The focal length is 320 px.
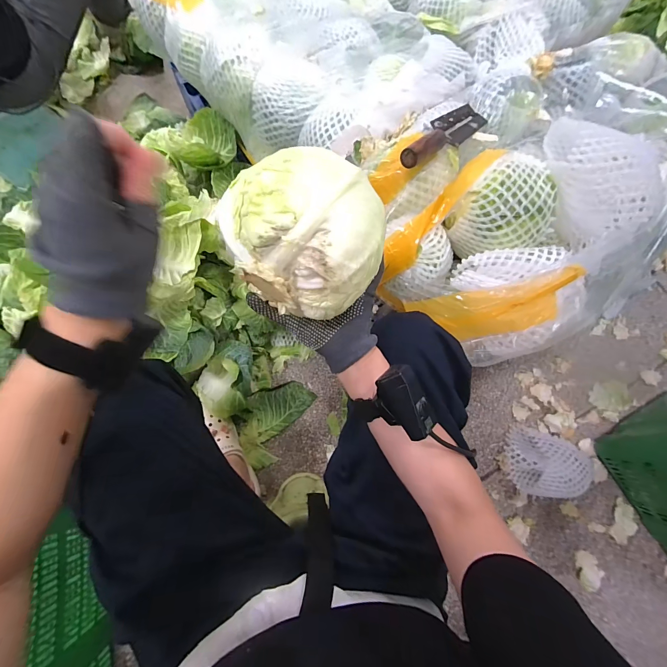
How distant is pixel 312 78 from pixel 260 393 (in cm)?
67.4

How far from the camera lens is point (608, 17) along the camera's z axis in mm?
706

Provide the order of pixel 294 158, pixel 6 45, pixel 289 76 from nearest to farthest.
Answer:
1. pixel 294 158
2. pixel 289 76
3. pixel 6 45

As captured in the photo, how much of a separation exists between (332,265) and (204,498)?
0.310 meters

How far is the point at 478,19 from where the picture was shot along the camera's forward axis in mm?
712

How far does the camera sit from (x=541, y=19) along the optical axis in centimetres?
65.5

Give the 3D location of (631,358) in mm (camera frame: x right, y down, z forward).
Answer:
(795, 68, 839)

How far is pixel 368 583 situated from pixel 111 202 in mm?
430

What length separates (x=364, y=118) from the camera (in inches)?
21.82

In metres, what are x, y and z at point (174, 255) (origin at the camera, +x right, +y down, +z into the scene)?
(-0.303, -0.148, 0.600)

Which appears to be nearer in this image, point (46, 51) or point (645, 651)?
point (645, 651)

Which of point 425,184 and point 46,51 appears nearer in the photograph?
point 425,184

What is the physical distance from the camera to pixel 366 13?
0.681 metres

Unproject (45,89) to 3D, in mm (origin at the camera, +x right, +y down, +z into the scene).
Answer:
(-774, -654, 846)

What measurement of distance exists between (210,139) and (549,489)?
1.151m

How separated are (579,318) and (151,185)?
1.839 feet

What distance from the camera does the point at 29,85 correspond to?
816 millimetres

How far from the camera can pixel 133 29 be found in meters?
1.087

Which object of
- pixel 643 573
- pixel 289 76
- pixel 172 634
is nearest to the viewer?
pixel 172 634

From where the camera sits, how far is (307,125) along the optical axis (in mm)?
585

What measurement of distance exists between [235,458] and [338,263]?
55.4 centimetres

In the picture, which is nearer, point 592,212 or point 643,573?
point 592,212

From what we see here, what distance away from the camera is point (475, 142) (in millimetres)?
541
